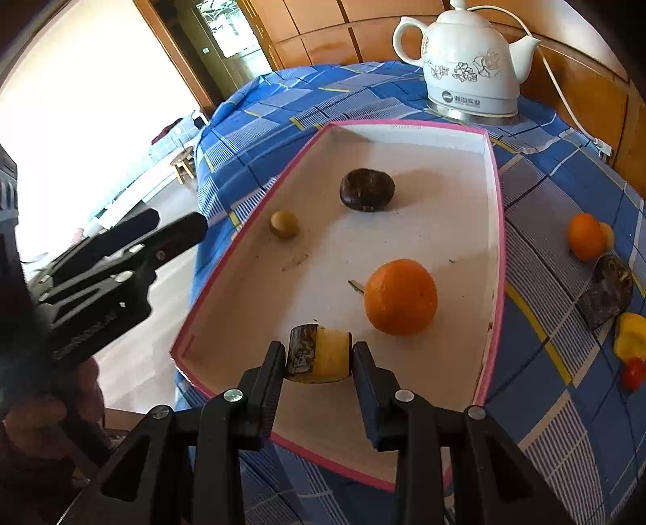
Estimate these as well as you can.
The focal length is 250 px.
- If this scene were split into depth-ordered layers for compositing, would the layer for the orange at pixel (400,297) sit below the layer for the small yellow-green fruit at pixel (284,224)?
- no
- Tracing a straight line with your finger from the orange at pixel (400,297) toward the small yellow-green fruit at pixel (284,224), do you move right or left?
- left
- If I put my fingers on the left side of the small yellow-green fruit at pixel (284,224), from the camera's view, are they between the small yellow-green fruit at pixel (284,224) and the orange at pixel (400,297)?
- no
